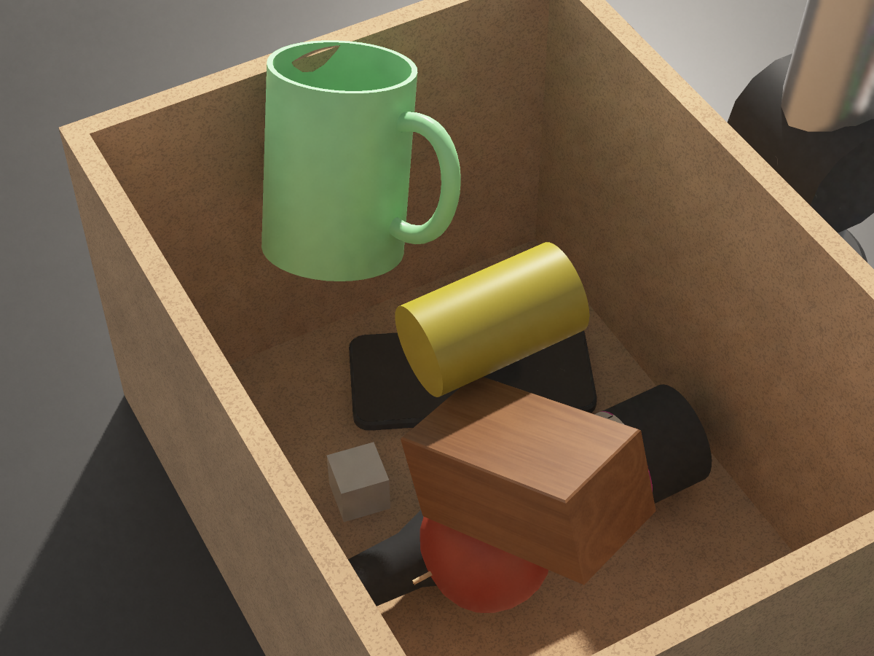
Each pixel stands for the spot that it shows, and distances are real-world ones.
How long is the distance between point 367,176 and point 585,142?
0.178m

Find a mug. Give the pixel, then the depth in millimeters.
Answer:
(346,162), 814 millimeters

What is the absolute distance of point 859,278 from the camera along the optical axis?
0.748 m

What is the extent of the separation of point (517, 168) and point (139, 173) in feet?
0.856

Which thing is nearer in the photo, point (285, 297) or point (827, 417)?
point (827, 417)

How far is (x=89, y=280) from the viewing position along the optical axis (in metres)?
1.049

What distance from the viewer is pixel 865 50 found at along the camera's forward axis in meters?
0.856

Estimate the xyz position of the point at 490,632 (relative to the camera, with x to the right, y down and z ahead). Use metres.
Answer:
(0.029, 0.166, 0.873)

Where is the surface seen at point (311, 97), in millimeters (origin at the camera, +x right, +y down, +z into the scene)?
(-63, -115, 799)

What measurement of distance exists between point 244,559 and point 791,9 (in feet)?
2.180

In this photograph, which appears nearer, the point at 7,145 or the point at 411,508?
the point at 411,508

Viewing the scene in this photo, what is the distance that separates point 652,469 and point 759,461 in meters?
0.065

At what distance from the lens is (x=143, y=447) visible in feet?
3.150

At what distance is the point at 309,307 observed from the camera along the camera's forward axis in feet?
3.275

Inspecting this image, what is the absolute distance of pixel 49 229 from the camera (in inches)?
42.49

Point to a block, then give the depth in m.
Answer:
(531,477), 0.718 m

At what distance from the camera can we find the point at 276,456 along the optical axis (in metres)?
0.683

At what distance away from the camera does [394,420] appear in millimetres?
958

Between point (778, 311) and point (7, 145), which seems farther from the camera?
point (7, 145)
